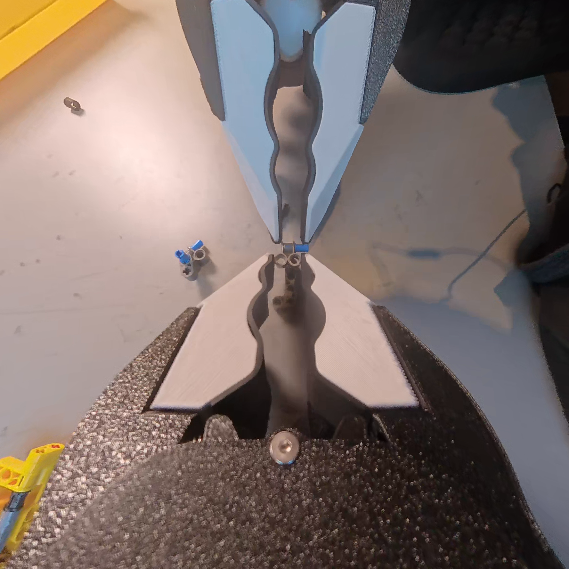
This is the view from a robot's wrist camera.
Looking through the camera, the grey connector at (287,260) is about 0.149 m away.
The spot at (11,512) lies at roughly 0.122 m from the camera.
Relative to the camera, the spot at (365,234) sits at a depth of 0.170 m.
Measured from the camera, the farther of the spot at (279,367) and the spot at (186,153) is the spot at (186,153).
